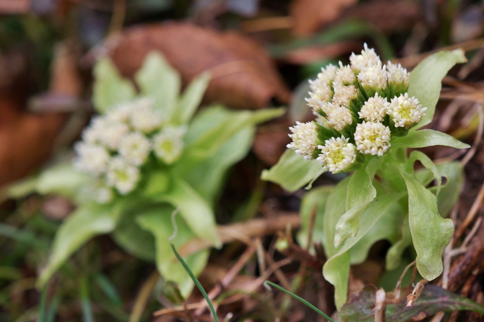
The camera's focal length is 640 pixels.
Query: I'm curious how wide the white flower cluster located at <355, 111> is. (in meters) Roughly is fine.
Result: Around 0.03 m
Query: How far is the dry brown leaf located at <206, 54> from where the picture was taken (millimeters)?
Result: Around 252 mm
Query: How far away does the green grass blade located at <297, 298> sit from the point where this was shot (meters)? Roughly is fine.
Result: Around 0.15 m
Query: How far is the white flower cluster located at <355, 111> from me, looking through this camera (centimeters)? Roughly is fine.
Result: Around 15 cm
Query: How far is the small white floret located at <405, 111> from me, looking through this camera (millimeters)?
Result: Around 146 mm
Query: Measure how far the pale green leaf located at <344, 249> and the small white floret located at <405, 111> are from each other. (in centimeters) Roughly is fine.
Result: Around 4 cm
